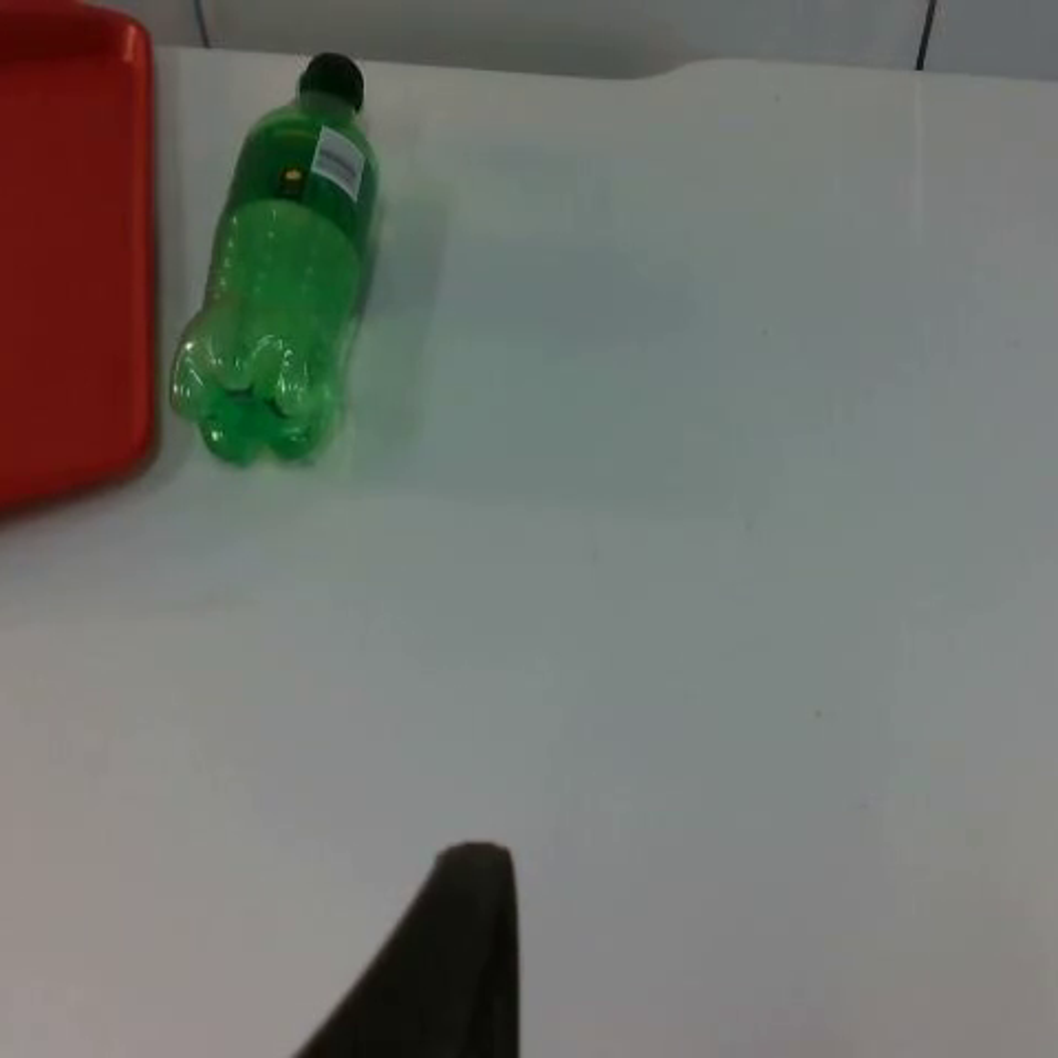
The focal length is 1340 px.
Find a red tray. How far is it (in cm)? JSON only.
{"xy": [12, 104], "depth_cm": 68.6}
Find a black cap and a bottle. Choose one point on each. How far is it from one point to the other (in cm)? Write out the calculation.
Black cap: at (336, 76), depth: about 63.2 cm
Bottle: at (261, 353), depth: about 49.3 cm
Offset in the image plane: about 15.2 cm
Depth offset = 63.2 - 49.3 = 13.9 cm
Total distance = sqrt(offset in the image plane^2 + depth offset^2) = sqrt(15.2^2 + 13.9^2) = 20.6 cm
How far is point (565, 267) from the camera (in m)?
0.601
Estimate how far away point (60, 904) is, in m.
0.409
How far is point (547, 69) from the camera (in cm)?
73.4
